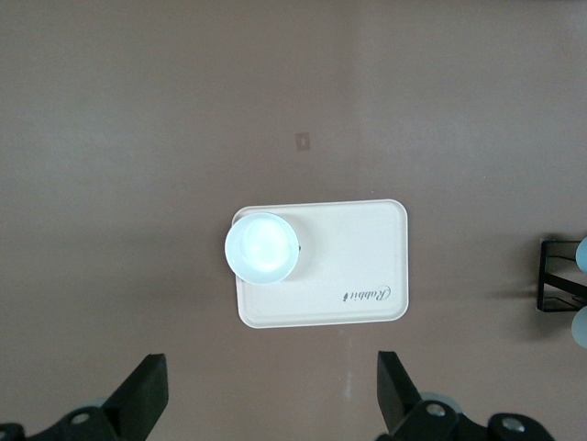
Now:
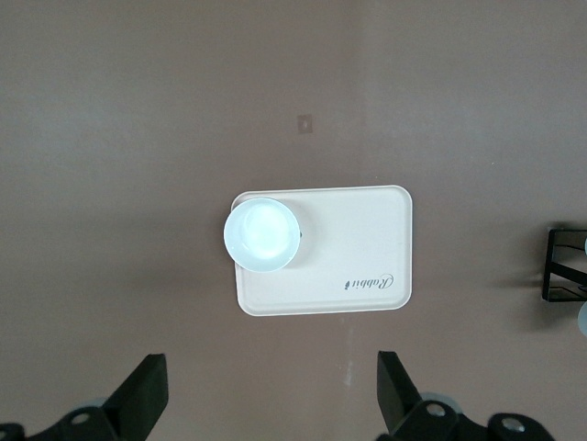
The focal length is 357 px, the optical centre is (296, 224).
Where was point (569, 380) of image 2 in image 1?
[566, 390]
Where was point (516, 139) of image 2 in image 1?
[507, 154]
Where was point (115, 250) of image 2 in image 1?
[119, 264]
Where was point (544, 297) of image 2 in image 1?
[539, 307]
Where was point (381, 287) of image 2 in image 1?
[378, 298]
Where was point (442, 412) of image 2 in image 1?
on the gripper
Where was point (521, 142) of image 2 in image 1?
[511, 157]
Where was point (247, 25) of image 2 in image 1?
[247, 48]
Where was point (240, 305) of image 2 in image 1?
[241, 317]
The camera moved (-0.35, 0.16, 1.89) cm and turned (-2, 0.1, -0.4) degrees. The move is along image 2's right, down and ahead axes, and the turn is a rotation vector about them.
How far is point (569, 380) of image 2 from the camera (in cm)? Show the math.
Same point in image 1: (566, 390)
Lens distortion: small
With the camera's turn undone = (566, 390) rotated by (2, -0.1, 0.4) degrees = (560, 377)
Parallax in x = 560 - 569 = -9 px, too small to triangulate
Depth by eye: about 66.7 cm
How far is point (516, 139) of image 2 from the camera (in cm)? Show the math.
Same point in image 1: (507, 154)
Lens distortion: small
With the camera's turn undone = (507, 154) rotated by (2, -0.1, 0.4) degrees = (508, 143)
Parallax in x = 508 - 516 = -8 px, too small to triangulate
Depth by eye: about 59.4 cm
